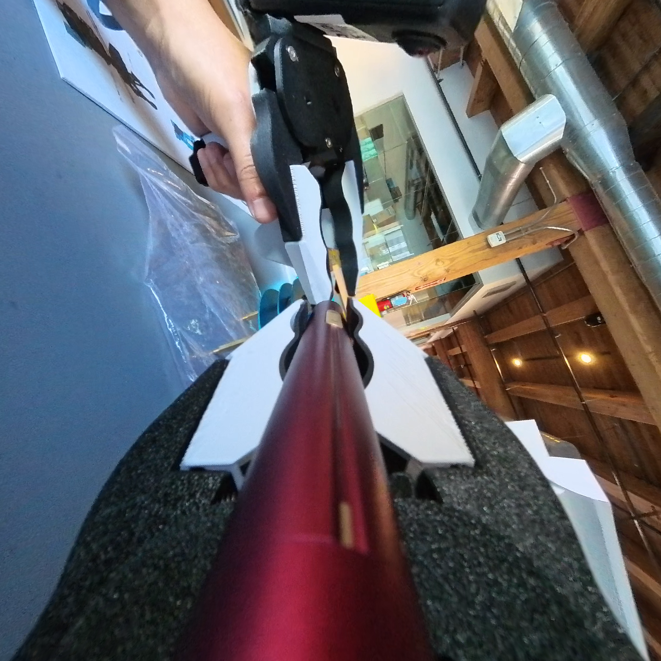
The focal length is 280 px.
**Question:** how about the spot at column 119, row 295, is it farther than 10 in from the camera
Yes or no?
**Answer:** no

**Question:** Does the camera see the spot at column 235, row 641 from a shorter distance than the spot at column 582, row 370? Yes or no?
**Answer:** yes

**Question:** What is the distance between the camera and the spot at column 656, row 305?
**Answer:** Approximately 79.3 in.

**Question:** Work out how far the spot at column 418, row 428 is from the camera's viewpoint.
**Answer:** Roughly 2.8 in from the viewpoint.

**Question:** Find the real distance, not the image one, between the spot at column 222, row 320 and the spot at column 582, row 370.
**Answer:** roughly 216.5 in

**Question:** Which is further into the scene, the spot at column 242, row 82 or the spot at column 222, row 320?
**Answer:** The spot at column 222, row 320 is more distant.

